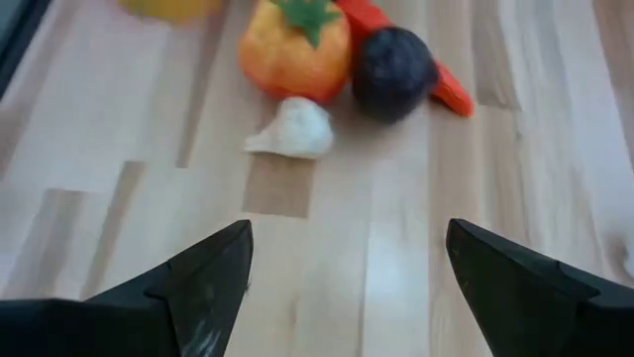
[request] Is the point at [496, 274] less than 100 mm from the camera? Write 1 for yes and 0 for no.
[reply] 1
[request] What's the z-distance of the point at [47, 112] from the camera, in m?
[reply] 0.232 m
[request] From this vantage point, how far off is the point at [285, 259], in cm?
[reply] 21.4 cm
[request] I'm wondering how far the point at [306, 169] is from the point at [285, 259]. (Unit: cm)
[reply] 6.7 cm
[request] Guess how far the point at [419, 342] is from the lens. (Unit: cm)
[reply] 20.4 cm
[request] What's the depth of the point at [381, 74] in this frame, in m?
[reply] 0.204 m
